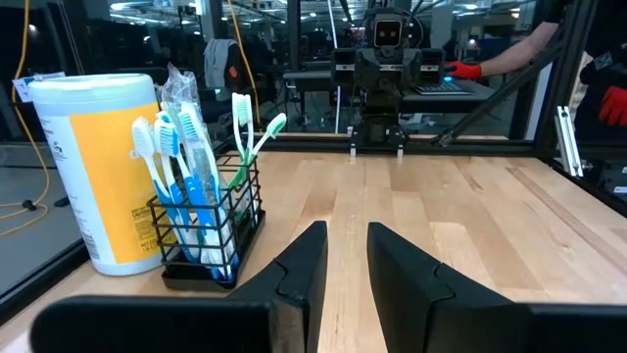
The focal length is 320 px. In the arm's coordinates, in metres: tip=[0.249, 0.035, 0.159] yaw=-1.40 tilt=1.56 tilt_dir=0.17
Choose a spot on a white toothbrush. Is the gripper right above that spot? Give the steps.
White toothbrush: pixel (212, 254)
Spot straight below the gripper: below the picture
Gap right in the picture ≈ -0.118 m
Gap up in the picture ≈ 0.180 m
Picture right, in the arm's axes = (cos(yaw), sin(yaw)) = (cos(-1.40), sin(-1.40)) = (0.170, -0.985)
Picture up, in the arm's axes = (-sin(yaw), cos(yaw)) = (0.985, 0.170)
Move = gap right × picture right + gap up × picture up = -0.118 × (0.170, -0.985) + 0.180 × (0.985, 0.170) = (0.157, 0.147) m
Goal = tip + move = (0.249, 0.035) + (0.157, 0.147) = (0.406, 0.182) m
Length of the move = √(0.157² + 0.147²) = 0.215 m
Lined up (within 0.02 m)? 0.215 ≥ 0.02, so no
